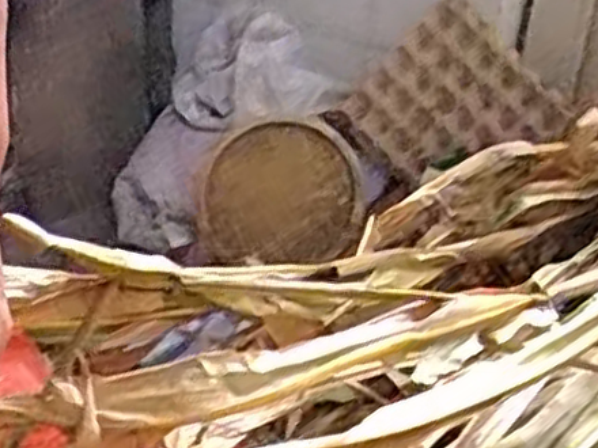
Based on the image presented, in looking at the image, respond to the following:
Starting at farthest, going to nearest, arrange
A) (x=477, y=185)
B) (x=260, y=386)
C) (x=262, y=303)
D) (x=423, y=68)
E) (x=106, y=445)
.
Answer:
(x=423, y=68) > (x=477, y=185) > (x=262, y=303) > (x=260, y=386) > (x=106, y=445)

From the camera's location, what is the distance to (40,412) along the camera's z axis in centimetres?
52.5

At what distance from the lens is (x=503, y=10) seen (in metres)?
1.66

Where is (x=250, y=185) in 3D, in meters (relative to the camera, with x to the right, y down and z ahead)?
(-0.087, -0.068, 1.711)

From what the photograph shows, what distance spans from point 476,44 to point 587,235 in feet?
1.59

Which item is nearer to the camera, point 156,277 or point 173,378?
point 173,378

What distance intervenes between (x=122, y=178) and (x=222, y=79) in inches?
11.54

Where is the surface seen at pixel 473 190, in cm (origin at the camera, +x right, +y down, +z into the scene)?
(20.9, -3.9, 117.0)

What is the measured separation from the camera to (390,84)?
169.8 cm

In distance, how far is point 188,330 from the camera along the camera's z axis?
1.46m

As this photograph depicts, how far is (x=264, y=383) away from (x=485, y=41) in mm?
1176

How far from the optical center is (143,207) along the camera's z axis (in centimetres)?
185.2

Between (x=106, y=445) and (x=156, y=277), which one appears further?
(x=156, y=277)

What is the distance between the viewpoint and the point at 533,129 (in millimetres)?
1521

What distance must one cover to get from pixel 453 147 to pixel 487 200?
1.655 ft

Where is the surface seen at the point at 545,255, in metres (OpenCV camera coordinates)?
(0.294, 0.039, 1.161)

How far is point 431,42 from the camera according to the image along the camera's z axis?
5.509 ft

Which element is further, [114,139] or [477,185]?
[114,139]

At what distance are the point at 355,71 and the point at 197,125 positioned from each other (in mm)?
309

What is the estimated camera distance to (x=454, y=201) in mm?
1211

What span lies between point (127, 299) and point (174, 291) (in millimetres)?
34

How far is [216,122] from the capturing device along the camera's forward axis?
5.862 feet

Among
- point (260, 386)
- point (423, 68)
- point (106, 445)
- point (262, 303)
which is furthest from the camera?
point (423, 68)
